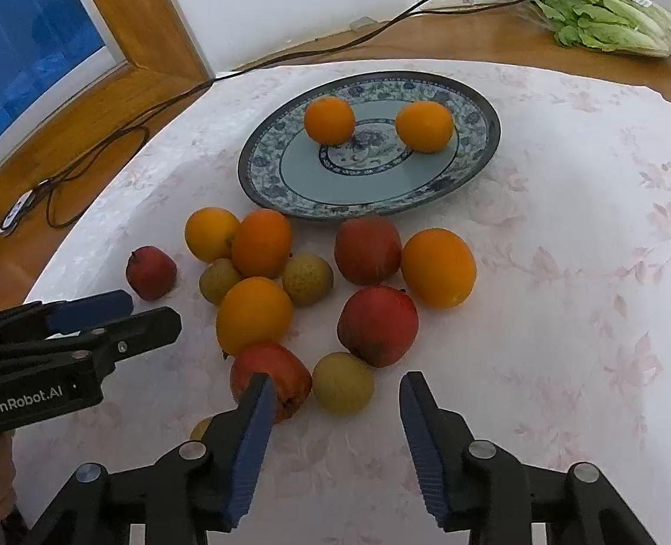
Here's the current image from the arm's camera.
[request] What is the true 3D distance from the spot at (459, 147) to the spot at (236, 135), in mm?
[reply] 199 millimeters
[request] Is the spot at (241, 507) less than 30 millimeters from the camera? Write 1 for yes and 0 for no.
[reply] 0
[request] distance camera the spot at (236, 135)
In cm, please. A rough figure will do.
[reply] 31 centimeters
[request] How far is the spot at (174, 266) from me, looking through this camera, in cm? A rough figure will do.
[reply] 21 centimeters
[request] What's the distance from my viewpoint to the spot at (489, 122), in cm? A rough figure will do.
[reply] 20 centimeters
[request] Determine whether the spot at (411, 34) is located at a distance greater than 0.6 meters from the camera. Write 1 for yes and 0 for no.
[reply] 0
